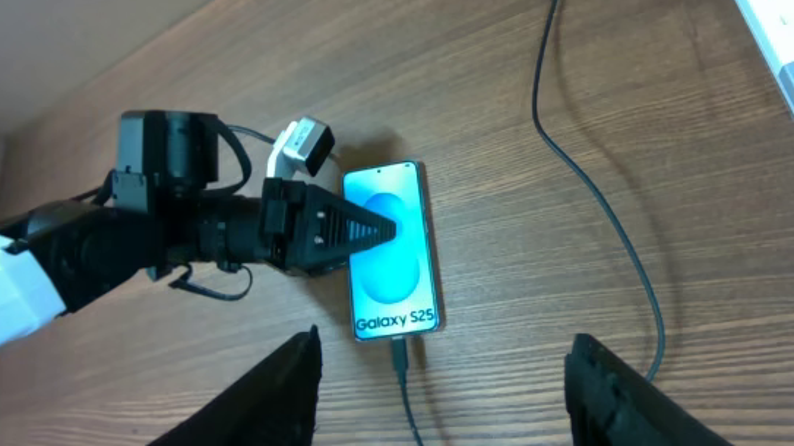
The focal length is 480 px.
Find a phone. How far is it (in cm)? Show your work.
Location: (392, 277)
Opposite edges: (377, 167), (398, 334)
Size in the image = sqrt((398 - 377)^2 + (334 - 167)^2) = 168 px
True size ≈ 14.3 cm
Distance = focal length * true size / size in the image = 480 * 14.3 / 168 = 40.9 cm
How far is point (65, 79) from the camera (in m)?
0.766
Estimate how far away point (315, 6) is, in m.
0.541
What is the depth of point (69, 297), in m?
0.298
